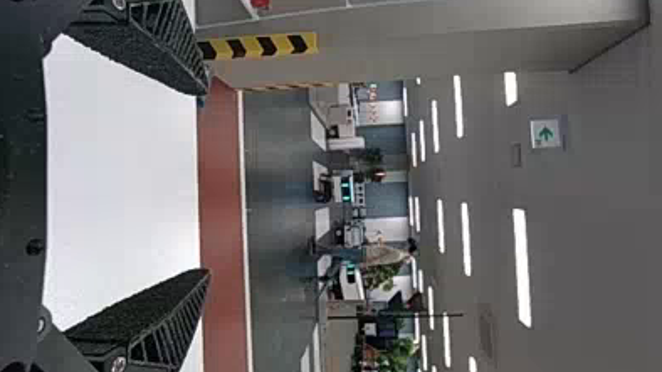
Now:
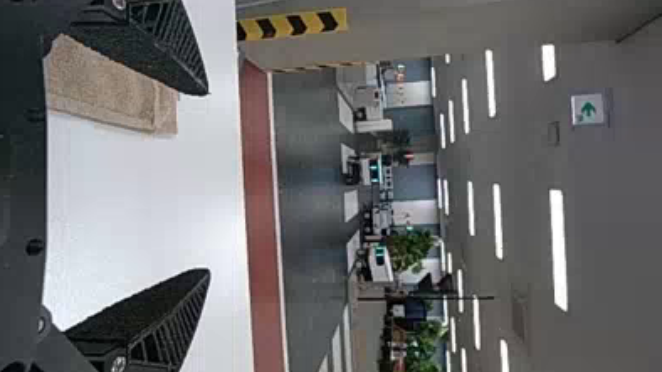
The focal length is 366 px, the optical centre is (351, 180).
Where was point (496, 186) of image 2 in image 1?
[464, 204]
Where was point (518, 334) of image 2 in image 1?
[486, 351]
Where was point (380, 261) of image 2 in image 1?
[351, 279]
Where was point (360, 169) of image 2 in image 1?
[332, 186]
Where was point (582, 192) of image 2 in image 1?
[542, 212]
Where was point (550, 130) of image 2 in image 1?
[513, 152]
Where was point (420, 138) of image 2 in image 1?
[392, 157]
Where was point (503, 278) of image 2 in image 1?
[471, 295]
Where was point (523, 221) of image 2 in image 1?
[489, 239]
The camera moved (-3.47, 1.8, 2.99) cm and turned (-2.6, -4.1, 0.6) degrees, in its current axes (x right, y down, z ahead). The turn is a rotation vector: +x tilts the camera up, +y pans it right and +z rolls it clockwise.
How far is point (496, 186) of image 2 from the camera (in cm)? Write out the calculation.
In image 1: (464, 204)
Lens distortion: small
With the camera's turn undone = (464, 204) rotated by (2.6, 4.1, -0.6) degrees = (493, 186)
Parallax in x = 493 - 496 = -3 px, too small to triangulate
Depth by eye ≈ 627.7 cm
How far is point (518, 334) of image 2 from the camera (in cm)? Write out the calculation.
In image 1: (486, 351)
Lens distortion: small
With the camera's turn undone = (486, 351) rotated by (2.6, 4.1, -0.6) degrees = (515, 334)
Parallax in x = 515 - 518 = -3 px, too small to triangulate
Depth by eye ≈ 540.6 cm
